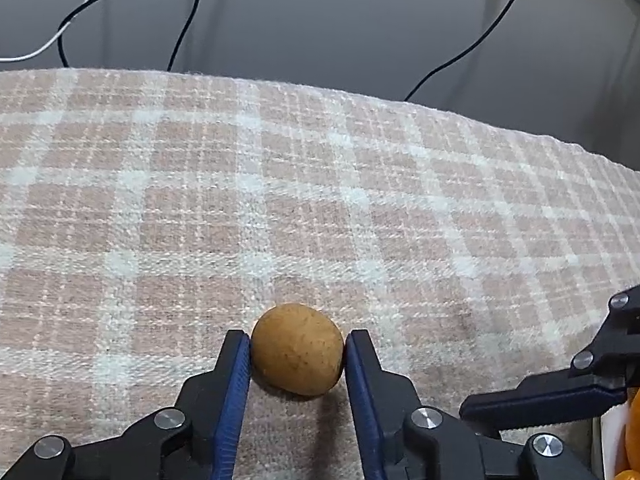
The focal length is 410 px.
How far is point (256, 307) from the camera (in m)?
0.139
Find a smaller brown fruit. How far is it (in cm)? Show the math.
Position in the image: (296, 345)
Endpoints: (282, 389), (313, 309)
Size in pixels = sqrt((313 - 282)**2 + (389 - 309)**2) = 86 px
True size ~ 2.5 cm
Depth = focal length * true size / size in pixels = 410 * 2.5 / 86 = 11.9 cm
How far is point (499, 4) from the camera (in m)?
0.335
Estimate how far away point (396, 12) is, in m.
0.343
